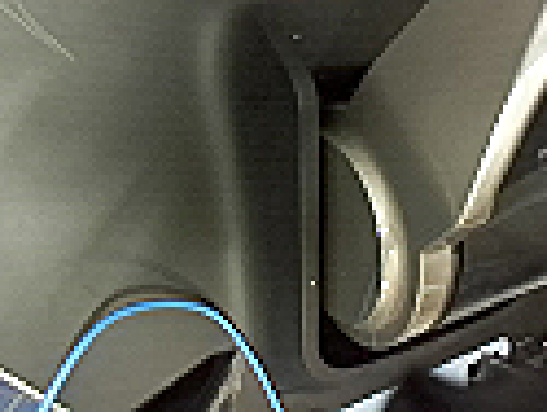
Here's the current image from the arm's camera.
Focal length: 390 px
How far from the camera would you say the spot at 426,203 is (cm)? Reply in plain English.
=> Looking through the camera, the spot at 426,203 is about 14.9 cm away.
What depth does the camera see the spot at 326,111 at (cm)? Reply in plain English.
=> Along the camera's viewing axis, the spot at 326,111 is 19.0 cm out.
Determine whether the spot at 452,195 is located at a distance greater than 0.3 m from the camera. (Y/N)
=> N
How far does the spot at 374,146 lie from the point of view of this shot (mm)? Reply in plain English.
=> The camera is separated from the spot at 374,146 by 167 mm.
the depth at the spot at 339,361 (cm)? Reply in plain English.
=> Measured from the camera, the spot at 339,361 is 24.3 cm away.
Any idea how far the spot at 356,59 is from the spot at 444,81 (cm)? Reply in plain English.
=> The 3D distance between the spot at 356,59 and the spot at 444,81 comes to 14.0 cm.
